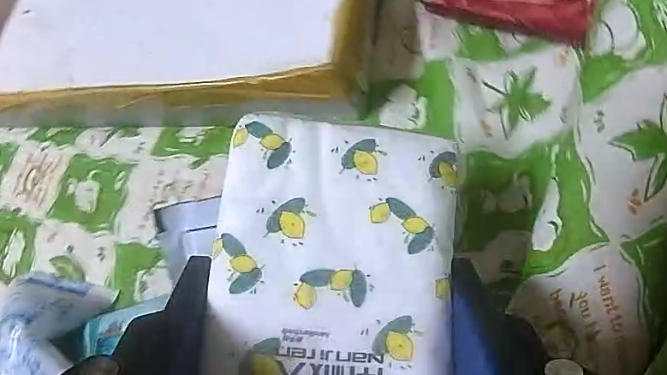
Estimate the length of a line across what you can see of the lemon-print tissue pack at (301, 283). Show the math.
True size: about 5.1 cm
Endpoints: (208, 280), (449, 289)
Size in the image = sqrt((449 - 208)^2 + (289 - 280)^2) = 241 px
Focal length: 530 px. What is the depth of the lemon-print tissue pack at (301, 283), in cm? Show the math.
Depth = focal length * true size / size in the image = 530 * 5.1 / 241 = 11.2 cm
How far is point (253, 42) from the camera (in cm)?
25.1
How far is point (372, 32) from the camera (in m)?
0.226
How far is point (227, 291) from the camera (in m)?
0.103
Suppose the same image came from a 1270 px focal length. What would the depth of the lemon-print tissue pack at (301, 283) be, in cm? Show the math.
Depth = focal length * true size / size in the image = 1270 * 5.1 / 241 = 26.9 cm
